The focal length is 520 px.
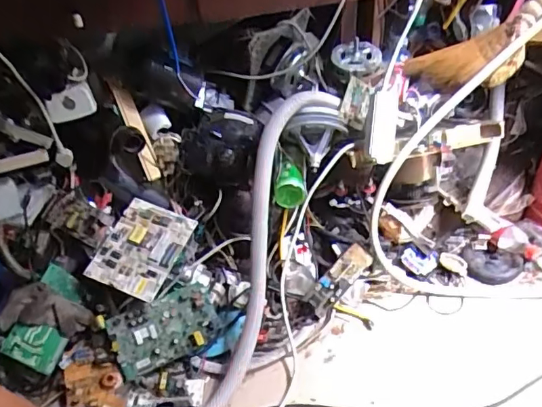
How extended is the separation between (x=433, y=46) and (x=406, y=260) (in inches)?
21.39

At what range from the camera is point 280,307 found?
3.755ft

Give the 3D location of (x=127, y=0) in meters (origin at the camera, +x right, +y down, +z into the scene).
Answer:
(-0.254, -0.360, 0.930)

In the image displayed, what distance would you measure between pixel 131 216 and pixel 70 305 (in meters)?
0.211

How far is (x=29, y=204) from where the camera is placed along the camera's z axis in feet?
3.450

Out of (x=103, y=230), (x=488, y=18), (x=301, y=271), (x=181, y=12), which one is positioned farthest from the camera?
(x=488, y=18)

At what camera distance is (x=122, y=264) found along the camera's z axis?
1031 mm

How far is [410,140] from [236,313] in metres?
0.520

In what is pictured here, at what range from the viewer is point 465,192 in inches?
48.28

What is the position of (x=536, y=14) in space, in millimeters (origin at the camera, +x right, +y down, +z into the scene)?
(556, -395, 1100)

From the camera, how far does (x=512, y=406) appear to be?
3.225 ft

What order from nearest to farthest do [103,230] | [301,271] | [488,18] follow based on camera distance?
[103,230], [301,271], [488,18]

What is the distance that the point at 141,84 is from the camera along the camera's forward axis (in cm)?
108.8

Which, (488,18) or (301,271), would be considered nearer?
(301,271)

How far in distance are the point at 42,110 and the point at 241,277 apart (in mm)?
529

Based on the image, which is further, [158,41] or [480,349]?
[480,349]

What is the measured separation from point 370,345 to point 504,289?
1.133 feet

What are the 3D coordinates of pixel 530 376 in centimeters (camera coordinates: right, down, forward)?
(51.4, 34.2, 103.6)

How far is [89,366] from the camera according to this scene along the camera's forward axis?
1.018 m

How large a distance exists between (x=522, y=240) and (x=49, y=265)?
1.037 meters

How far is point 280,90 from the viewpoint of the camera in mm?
1168

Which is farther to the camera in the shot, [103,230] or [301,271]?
[301,271]

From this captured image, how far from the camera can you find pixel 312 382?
3.409 ft
